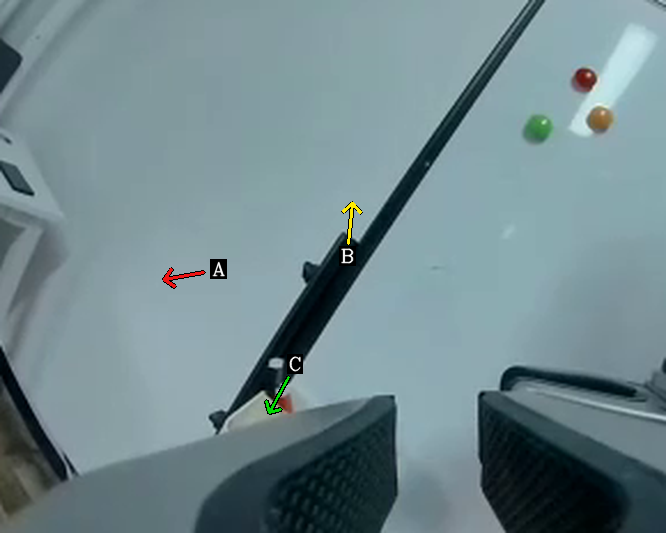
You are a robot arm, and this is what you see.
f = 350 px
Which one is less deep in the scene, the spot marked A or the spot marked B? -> The spot marked B
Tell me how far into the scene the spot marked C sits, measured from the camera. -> 32.7 centimetres
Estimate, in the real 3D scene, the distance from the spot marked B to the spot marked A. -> 26.4 centimetres
